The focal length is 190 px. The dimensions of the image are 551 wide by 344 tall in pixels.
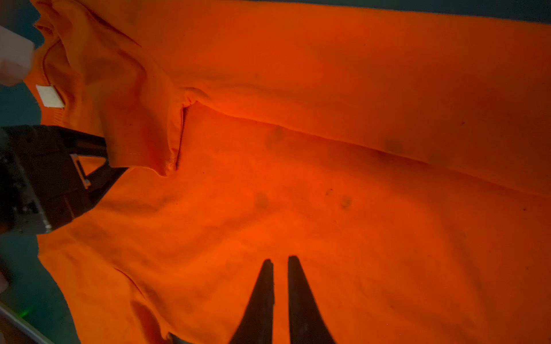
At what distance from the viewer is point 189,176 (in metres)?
0.20

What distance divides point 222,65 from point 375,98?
0.14 meters

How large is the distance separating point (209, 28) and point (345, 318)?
0.28 meters

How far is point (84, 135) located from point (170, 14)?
5.44 inches

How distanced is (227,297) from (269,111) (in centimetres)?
18.0

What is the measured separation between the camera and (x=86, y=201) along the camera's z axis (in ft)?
0.49

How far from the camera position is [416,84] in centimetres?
15.3

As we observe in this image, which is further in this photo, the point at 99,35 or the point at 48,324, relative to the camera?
the point at 48,324

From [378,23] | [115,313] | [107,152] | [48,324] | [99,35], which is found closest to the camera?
[378,23]

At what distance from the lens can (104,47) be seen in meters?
0.21

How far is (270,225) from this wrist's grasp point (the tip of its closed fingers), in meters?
0.09

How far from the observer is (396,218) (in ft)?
0.53

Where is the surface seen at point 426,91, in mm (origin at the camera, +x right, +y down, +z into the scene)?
(118, -51, 151)

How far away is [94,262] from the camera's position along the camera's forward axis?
24.0 cm

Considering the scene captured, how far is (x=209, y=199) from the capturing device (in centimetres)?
19.9

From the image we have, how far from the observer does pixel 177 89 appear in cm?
19.9

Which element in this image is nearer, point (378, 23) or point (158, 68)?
point (378, 23)

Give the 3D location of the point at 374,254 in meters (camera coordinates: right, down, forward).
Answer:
(0.084, 0.074, 0.165)

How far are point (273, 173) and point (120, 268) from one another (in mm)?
218

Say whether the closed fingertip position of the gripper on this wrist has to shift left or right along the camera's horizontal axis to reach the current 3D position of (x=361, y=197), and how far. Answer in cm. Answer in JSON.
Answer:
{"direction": "right", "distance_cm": 7.5}

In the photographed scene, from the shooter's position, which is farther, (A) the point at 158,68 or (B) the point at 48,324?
(B) the point at 48,324

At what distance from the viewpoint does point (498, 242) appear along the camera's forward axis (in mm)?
145

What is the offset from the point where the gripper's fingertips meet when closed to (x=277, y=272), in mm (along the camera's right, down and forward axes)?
(3, 49, 91)

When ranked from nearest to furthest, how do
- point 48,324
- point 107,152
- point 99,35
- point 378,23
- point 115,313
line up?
1. point 378,23
2. point 107,152
3. point 99,35
4. point 115,313
5. point 48,324

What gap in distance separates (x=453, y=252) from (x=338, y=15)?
203mm

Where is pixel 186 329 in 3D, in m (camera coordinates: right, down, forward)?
(-0.097, 0.171, 0.210)

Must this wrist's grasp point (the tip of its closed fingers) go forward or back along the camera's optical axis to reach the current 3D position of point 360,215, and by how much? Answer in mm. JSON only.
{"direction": "forward", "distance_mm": 72}
